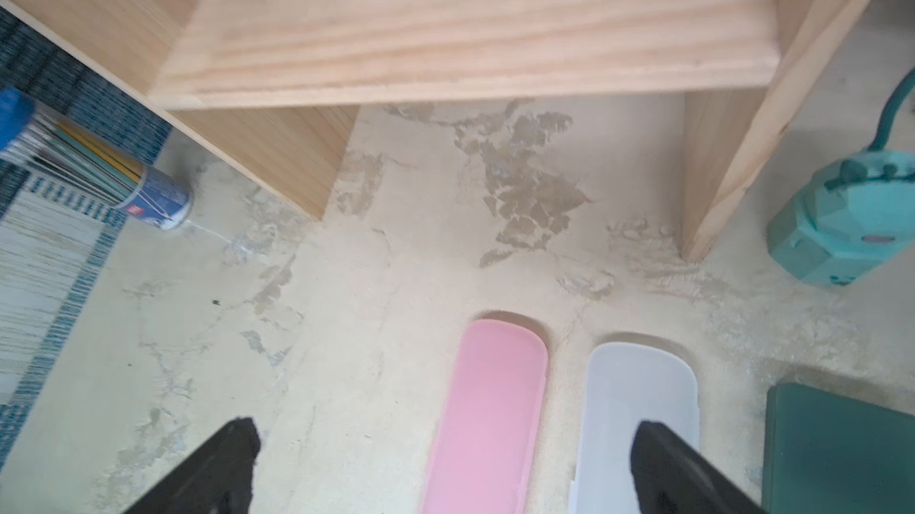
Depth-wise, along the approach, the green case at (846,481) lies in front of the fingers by 8.7 centimetres.
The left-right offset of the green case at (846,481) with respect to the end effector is 23.9 centimetres right.
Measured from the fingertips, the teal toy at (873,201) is 27.8 centimetres away.
